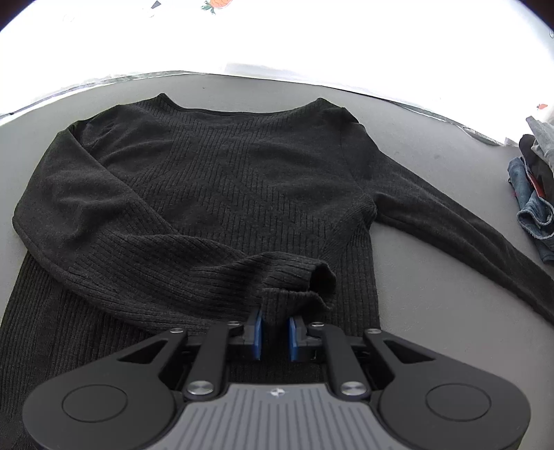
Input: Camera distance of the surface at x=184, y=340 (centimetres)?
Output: About 8.7 centimetres
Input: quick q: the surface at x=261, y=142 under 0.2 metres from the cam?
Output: No
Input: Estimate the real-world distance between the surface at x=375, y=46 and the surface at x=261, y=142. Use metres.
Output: About 0.307 metres
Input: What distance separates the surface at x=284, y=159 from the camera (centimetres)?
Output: About 25.6 centimetres
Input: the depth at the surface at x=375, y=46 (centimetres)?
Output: About 31.8 centimetres
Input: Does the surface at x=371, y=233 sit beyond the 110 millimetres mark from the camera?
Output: Yes
